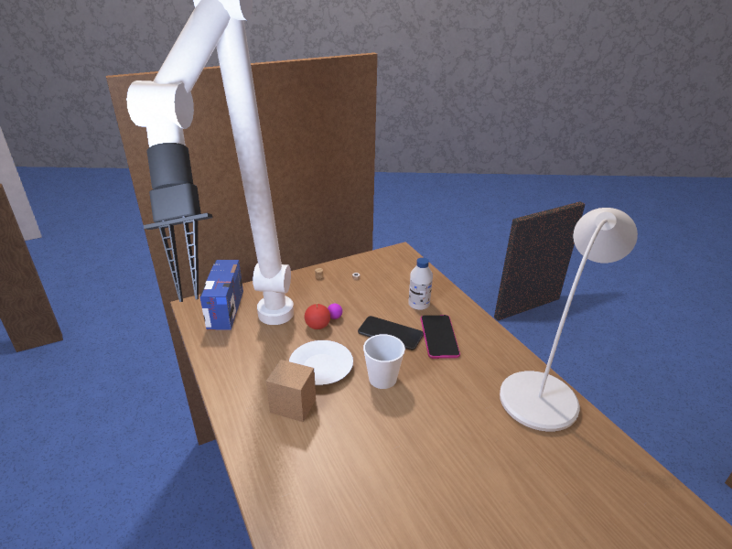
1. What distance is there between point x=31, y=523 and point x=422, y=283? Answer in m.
1.56 meters or so.
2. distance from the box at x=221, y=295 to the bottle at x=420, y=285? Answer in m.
approx 0.48 meters
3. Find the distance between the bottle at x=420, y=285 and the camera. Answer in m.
The bottle at x=420, y=285 sits about 1.31 meters away.
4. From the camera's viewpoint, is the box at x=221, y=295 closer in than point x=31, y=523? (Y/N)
Y
